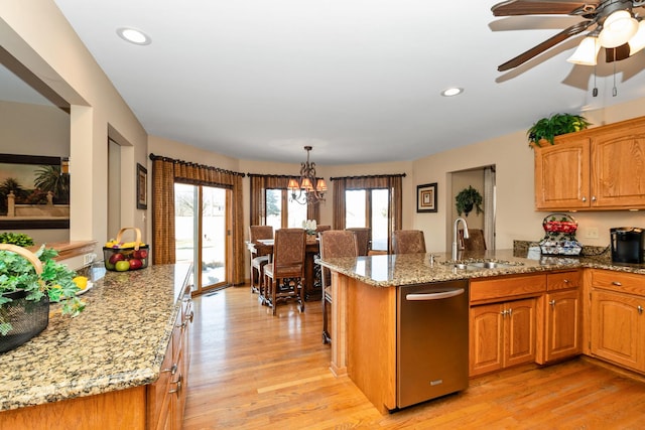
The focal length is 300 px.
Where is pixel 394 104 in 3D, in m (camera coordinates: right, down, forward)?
(0.72, -1.11, 2.96)

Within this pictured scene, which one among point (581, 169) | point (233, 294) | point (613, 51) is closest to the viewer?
point (613, 51)

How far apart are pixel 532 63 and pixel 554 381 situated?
2428 millimetres

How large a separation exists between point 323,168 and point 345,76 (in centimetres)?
411

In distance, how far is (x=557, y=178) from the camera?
10.0ft

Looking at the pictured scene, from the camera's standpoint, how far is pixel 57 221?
107 inches

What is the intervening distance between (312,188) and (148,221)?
2324mm

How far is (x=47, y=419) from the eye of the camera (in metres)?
0.71

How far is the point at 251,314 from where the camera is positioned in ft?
12.6

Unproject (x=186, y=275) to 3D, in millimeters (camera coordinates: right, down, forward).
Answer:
(-896, 400, 1953)

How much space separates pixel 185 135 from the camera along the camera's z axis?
410 centimetres

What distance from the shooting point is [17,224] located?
104 inches

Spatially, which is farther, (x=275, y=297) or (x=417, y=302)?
(x=275, y=297)

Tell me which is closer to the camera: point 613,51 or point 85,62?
point 613,51

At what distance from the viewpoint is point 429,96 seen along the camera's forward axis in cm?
277

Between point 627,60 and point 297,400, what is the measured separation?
341cm

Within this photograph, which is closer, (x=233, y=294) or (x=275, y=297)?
(x=275, y=297)

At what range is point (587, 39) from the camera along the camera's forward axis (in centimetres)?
155

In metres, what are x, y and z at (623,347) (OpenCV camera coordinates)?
(2.38, 1.05, 2.34)

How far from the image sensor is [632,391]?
2.19m

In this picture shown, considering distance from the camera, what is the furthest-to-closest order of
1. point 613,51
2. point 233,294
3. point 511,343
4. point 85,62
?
point 233,294 > point 511,343 > point 85,62 > point 613,51

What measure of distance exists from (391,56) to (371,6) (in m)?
0.55

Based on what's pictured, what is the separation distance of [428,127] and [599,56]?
174 centimetres
